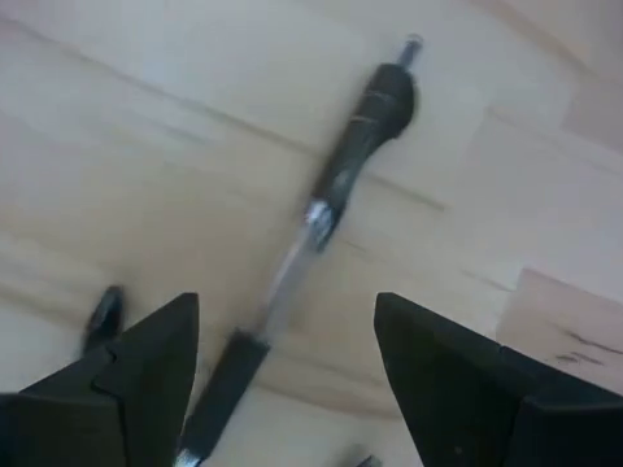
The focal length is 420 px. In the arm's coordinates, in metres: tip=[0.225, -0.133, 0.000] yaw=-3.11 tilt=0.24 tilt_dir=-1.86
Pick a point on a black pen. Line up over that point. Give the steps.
Black pen: pixel (318, 234)
Where the gripper would land: (281, 290)
Gap right in the picture ≈ 0.011 m
Gap up in the picture ≈ 0.018 m
Picture right, in the arm's axes = (cos(yaw), sin(yaw)) = (cos(-3.11), sin(-3.11)) = (-1.000, -0.032)
Picture up, in the arm's axes = (-sin(yaw), cos(yaw)) = (0.032, -1.000)
Move = gap right * picture right + gap up * picture up = 0.011 * (-1.000, -0.032) + 0.018 * (0.032, -1.000) = (-0.010, -0.018) m
Goal = tip + move = (0.225, -0.133) + (-0.010, -0.018) = (0.215, -0.151) m
Distance to move = sqrt((-0.010)^2 + (-0.018)^2) = 0.021 m
Lined up before moving (within 0.02 m)? 0.021 >= 0.02, so no
